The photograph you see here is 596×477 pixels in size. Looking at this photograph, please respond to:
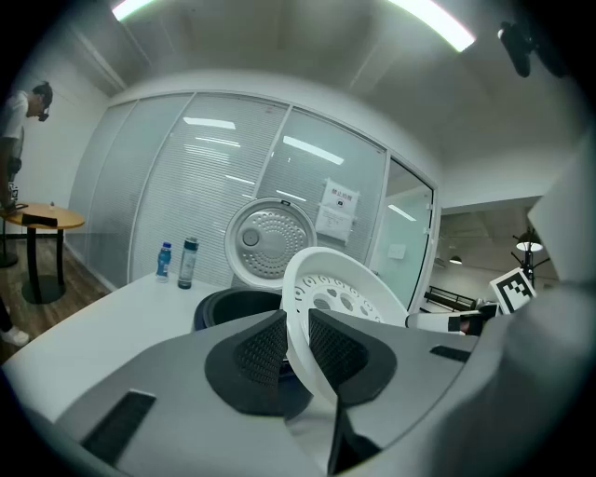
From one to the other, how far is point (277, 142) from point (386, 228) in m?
1.324

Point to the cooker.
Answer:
[224,304]

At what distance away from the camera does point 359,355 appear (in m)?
0.056

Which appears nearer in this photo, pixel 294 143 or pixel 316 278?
pixel 316 278

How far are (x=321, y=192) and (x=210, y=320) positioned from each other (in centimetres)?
108.4

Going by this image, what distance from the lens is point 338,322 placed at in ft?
0.276

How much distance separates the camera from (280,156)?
1011mm

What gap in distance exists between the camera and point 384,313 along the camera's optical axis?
7.19 inches

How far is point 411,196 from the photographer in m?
1.345

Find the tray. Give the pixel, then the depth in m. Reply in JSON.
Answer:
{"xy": [340, 297], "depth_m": 0.181}

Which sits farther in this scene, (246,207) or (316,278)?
(246,207)

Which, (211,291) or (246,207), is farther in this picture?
(211,291)

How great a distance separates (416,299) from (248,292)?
196.9 cm

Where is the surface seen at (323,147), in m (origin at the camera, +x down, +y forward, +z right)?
(-0.791, 1.066, 0.228)

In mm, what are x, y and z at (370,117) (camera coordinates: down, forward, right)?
(-1297, 1110, 774)

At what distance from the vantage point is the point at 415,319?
0.489 ft

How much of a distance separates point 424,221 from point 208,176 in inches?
92.32

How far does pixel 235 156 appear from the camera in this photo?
95.2 cm

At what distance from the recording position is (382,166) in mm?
1171
